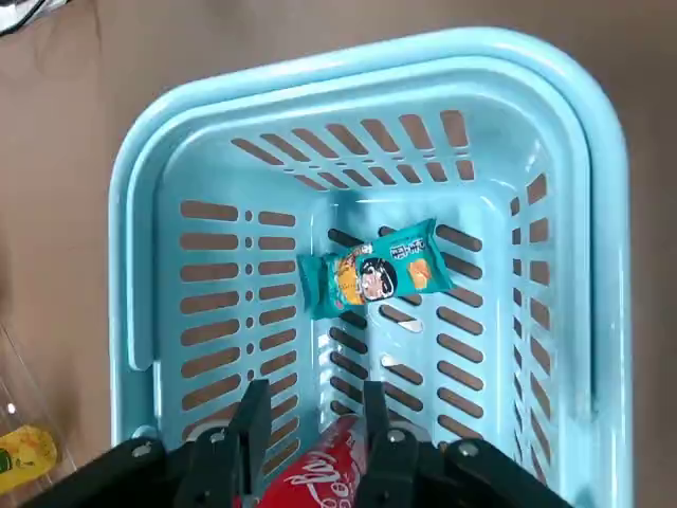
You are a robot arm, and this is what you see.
For the fingers to point straight at the teal bag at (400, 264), how much horizontal and vertical travel is needed, in cm? Digits only. Count right and up as positive.
Answer: 5.3, 3.1
The teal bag: still ahead of the fingertips after they advance 7 centimetres in the direction they face? Reply YES or NO.
Answer: YES
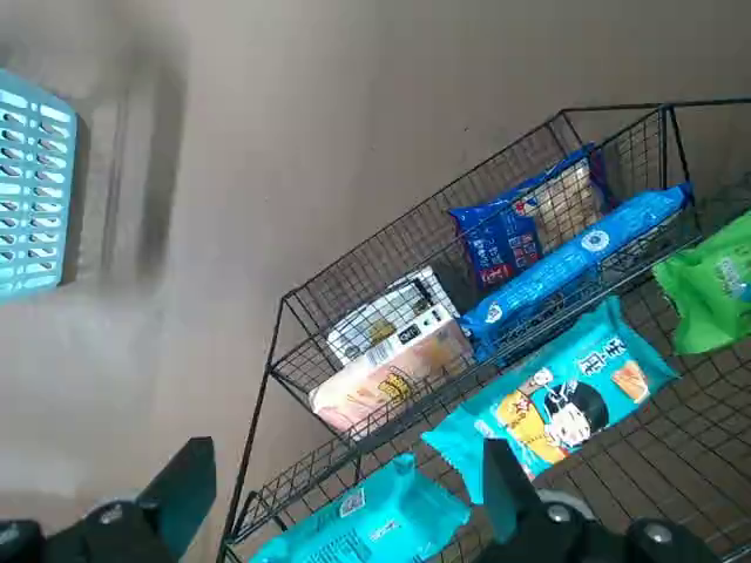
For the fingers to point straight at the green bag at (705, 278), how much horizontal and vertical travel is needed, in cm? Digits only. Positive means right and up.
Answer: 16.3, 5.0
The teal bag at (593, 375): still ahead of the fingertips after they advance 14 centimetres in the direction they face? Reply YES or NO.
Answer: NO
